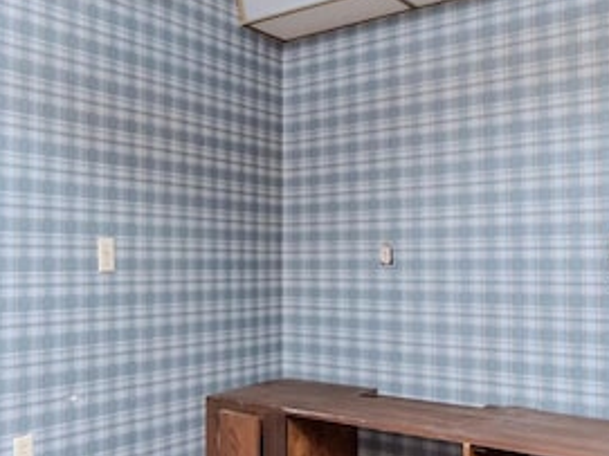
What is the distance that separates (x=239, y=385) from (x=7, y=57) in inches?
70.0

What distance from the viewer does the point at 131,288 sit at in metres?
2.75

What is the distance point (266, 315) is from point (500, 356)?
3.37 feet

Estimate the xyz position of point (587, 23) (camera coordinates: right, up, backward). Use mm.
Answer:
(1019, 763, -2999)

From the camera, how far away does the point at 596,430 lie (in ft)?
8.91

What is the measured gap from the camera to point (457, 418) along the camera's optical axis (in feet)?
9.20

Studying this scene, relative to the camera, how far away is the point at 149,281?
9.29ft

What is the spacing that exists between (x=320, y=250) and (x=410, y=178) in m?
0.54

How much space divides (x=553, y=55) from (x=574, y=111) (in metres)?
0.23

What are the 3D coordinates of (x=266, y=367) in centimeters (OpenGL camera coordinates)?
(-20, -66, -349)

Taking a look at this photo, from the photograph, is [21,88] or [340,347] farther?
[340,347]

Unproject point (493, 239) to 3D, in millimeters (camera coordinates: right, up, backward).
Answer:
(732, -47, -3167)

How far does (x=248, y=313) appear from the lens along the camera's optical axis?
340cm

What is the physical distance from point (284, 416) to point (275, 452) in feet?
0.50

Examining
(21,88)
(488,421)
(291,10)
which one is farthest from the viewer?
(291,10)

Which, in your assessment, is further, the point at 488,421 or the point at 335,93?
the point at 335,93

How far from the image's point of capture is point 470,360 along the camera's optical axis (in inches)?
125

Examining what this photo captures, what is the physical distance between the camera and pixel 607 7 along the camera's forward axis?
297 cm

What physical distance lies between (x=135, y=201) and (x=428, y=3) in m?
1.52

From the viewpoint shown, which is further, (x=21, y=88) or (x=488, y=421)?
(x=488, y=421)

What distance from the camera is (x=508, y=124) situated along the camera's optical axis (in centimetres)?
314

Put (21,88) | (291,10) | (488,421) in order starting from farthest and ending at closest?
(291,10) > (488,421) > (21,88)

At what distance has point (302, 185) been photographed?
363cm
